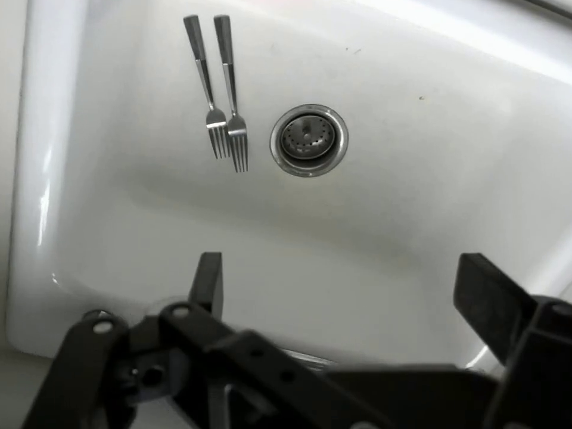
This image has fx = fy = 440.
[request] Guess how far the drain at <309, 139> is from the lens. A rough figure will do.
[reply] 646 millimetres
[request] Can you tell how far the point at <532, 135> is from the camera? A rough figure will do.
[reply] 607 millimetres
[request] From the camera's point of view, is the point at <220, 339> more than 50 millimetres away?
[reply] yes
